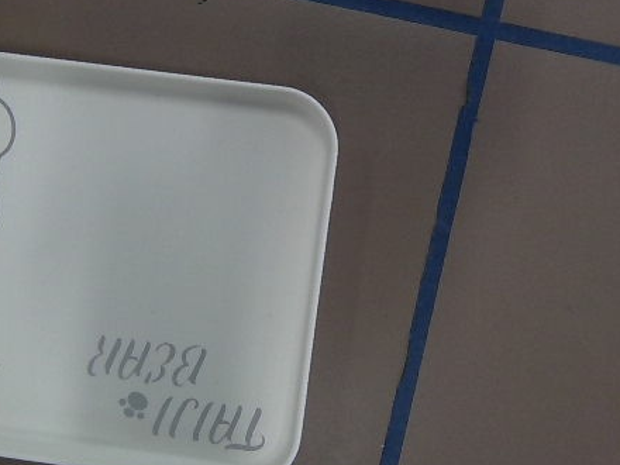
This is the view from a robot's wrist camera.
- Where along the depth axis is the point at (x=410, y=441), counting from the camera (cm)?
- About 36.9 cm.
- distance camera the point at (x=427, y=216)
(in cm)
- About 36.7 cm.
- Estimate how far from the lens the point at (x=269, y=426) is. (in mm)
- About 366 mm.
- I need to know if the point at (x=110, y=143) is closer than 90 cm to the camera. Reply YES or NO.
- YES.
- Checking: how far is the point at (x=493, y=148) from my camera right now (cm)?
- About 36.7 cm.
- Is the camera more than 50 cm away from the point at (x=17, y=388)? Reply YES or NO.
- NO.
